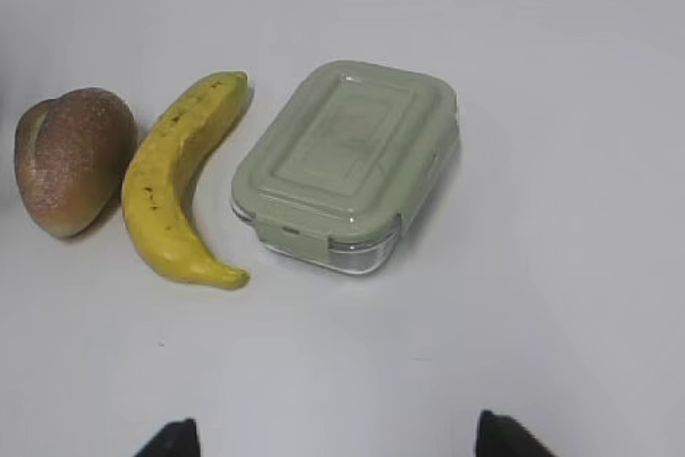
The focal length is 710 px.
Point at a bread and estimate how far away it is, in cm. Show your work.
Position in the image: (71, 157)
Endpoints: (76, 90), (76, 235)
Span in the image = 235 - 90 = 145 px
Real span: about 9.4 cm
Distance = focal length * real span / span in the image = 710 * 9.4 / 145 = 46.0 cm
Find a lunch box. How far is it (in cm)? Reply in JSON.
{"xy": [348, 160], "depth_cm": 41.2}
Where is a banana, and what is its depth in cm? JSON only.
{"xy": [182, 179], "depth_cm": 47.4}
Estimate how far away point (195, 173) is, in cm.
50.5
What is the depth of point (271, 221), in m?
0.399
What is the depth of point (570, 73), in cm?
53.4
